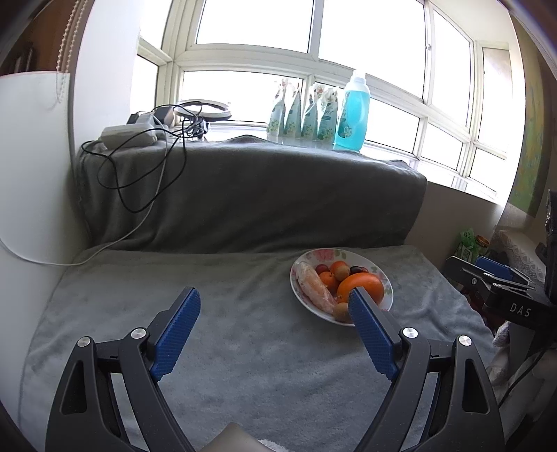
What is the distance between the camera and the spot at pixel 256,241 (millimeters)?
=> 445 mm
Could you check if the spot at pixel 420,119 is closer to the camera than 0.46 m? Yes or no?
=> no
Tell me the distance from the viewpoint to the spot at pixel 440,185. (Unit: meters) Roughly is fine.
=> 0.47 m
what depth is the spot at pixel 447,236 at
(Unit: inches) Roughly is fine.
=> 23 in
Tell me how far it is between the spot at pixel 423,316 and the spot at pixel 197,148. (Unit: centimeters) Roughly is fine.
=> 50 cm
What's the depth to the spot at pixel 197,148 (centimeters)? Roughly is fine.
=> 34 cm
